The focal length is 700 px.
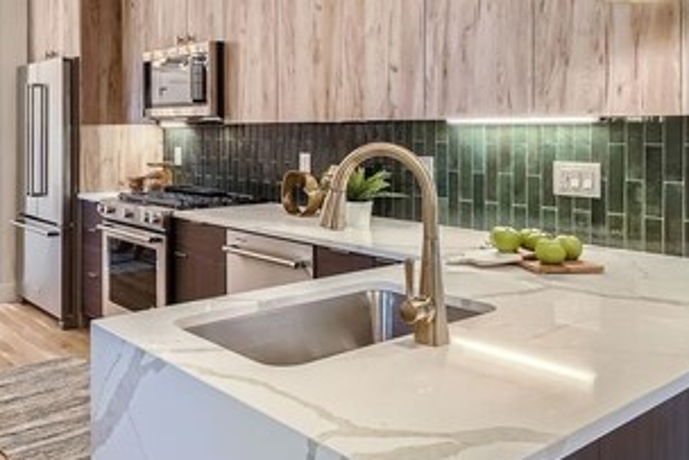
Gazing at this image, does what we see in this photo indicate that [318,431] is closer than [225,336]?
Yes

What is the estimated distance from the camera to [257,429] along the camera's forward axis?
1079 millimetres

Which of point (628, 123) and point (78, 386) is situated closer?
point (628, 123)

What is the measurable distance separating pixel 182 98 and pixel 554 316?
2836mm

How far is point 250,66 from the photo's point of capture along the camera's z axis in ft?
12.0

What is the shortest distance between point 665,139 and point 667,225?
11.3 inches

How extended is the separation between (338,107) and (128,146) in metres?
2.35

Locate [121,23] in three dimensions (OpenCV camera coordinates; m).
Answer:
(-1.57, -1.45, 4.63)

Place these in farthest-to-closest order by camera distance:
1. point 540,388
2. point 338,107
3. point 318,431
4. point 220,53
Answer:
point 220,53
point 338,107
point 540,388
point 318,431

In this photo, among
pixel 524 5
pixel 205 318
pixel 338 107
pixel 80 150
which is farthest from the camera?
pixel 80 150

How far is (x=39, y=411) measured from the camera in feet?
10.6

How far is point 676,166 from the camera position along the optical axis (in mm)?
2486

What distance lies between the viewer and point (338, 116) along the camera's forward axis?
318cm

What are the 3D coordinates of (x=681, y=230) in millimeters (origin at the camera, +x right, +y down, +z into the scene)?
(1088, -15, 2496)

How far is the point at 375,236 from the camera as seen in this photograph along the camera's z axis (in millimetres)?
2860

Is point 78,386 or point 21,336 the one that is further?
point 21,336

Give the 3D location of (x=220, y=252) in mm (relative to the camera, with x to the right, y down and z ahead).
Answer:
(-596, 102, 3299)

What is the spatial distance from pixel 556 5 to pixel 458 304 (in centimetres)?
114

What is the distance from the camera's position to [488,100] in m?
2.56

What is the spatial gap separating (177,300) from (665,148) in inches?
92.0

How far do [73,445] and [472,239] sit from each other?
72.8 inches

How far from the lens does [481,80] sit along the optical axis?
2581 millimetres

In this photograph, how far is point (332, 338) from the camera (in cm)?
183
